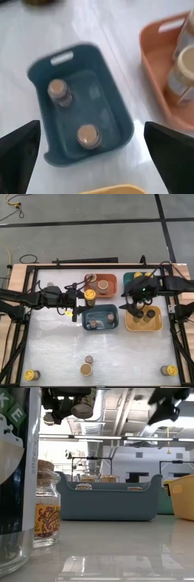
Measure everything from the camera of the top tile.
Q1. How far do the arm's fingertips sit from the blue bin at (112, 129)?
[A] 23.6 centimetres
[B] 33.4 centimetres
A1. [A] 23.6 centimetres

